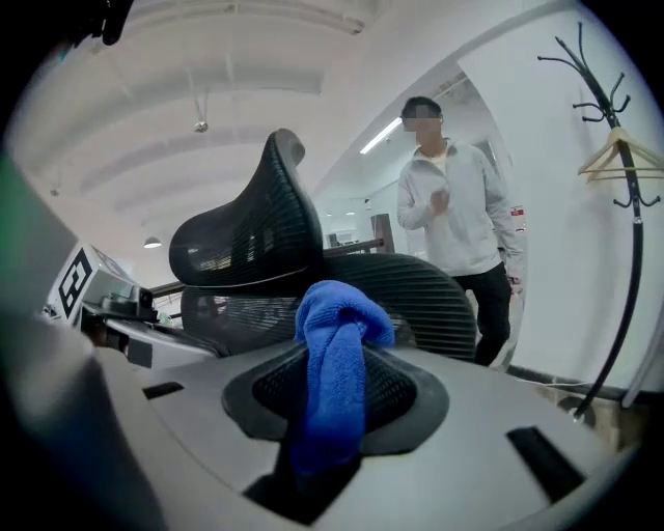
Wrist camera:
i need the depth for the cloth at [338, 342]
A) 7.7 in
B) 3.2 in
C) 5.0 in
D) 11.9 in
B

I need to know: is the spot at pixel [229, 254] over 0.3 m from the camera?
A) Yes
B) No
B

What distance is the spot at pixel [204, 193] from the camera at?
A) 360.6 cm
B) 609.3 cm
A

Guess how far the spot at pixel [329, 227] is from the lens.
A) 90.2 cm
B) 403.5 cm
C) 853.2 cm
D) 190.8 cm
B

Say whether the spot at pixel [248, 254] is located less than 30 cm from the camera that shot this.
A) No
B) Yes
B

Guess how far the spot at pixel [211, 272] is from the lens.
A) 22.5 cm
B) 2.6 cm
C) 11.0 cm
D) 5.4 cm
A

